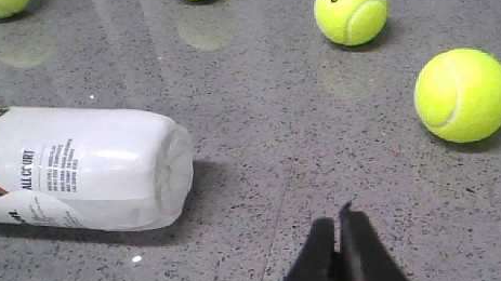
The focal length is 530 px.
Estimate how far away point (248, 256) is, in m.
0.317
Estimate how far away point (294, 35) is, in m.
0.532
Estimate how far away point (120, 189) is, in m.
0.298
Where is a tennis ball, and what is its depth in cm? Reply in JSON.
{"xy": [462, 92], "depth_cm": 34.9}
